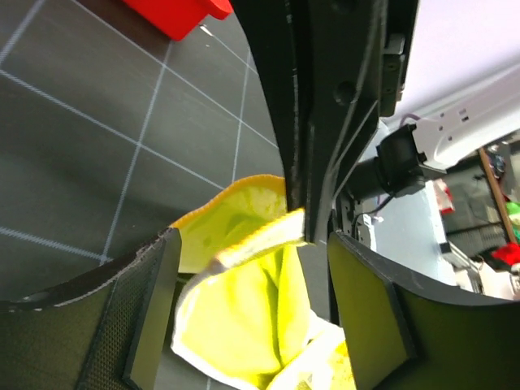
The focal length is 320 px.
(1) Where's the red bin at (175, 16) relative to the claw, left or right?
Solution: Left.
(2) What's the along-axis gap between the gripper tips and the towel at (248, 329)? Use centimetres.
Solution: Around 1.1cm.
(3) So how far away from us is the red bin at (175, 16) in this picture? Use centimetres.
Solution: Around 32.1cm.
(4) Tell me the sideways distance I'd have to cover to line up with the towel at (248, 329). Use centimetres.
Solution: 0.8cm left.
